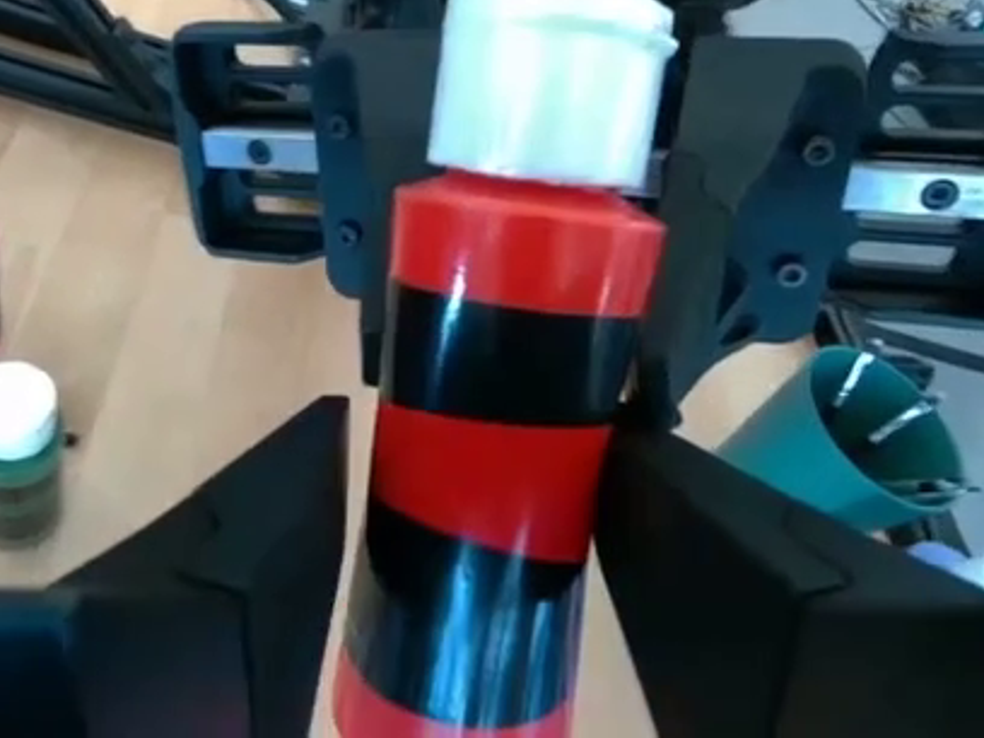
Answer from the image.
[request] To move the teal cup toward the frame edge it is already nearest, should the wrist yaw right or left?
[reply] left
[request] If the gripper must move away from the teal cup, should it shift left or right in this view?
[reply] left
